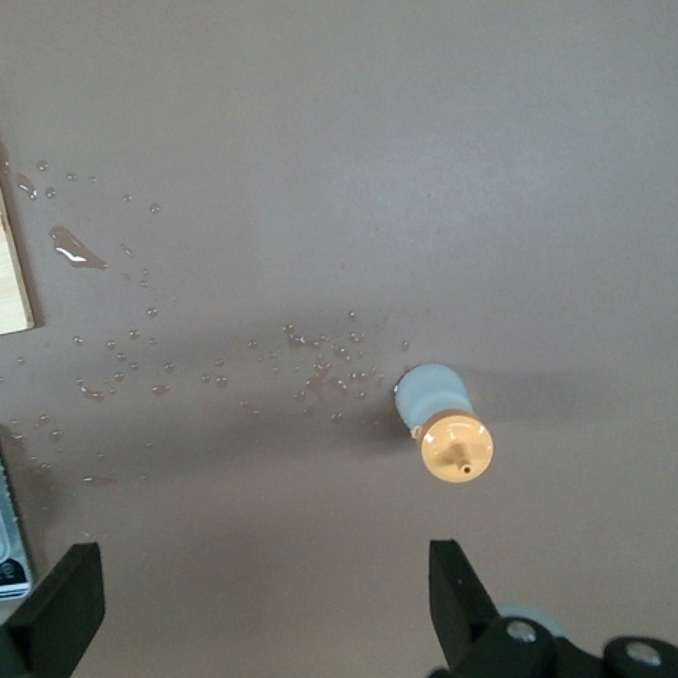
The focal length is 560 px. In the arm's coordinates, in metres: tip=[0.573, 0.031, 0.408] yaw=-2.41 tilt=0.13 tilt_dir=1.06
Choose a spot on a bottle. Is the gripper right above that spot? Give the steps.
Bottle: pixel (433, 400)
Where the gripper would land: (337, 341)
Gap right in the image ~ 0.087 m
Gap up in the image ~ -0.039 m
Image right, in the arm's axes = (cos(yaw), sin(yaw)) = (cos(-2.41), sin(-2.41)) = (-0.744, -0.668)
Image up, in the arm's axes = (-sin(yaw), cos(yaw)) = (0.668, -0.744)
Move = gap right * image right + gap up * image up = 0.087 * (-0.744, -0.668) + (-0.039) * (0.668, -0.744) = (-0.091, -0.029) m
Goal = tip + move = (0.573, 0.031) + (-0.091, -0.029) = (0.482, 0.002) m
Distance to move = sqrt((-0.091)**2 + (-0.029)**2) = 0.096 m
Lined up (within 0.02 m)? 0.096 >= 0.02, so no
